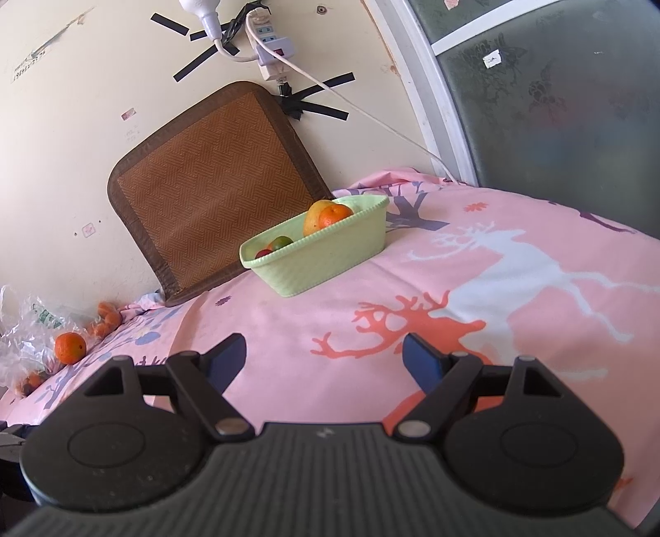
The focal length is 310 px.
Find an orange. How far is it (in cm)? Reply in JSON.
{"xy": [69, 345], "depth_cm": 41.8}
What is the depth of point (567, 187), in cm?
33.1
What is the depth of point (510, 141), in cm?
40.1
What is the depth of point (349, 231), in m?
0.311
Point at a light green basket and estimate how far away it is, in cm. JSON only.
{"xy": [305, 263], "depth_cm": 30.9}
